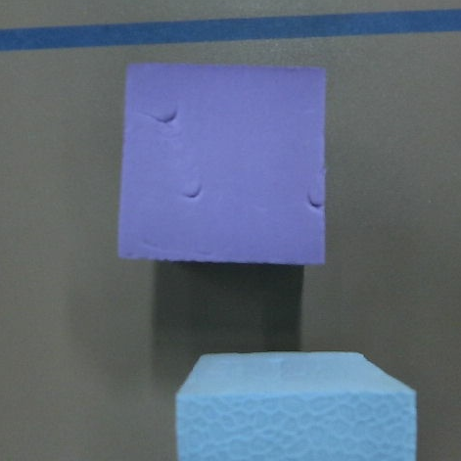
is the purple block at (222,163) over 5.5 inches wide No.
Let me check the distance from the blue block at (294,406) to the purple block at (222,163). approx 2.8 inches
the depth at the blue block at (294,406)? Maybe 4.3 inches.
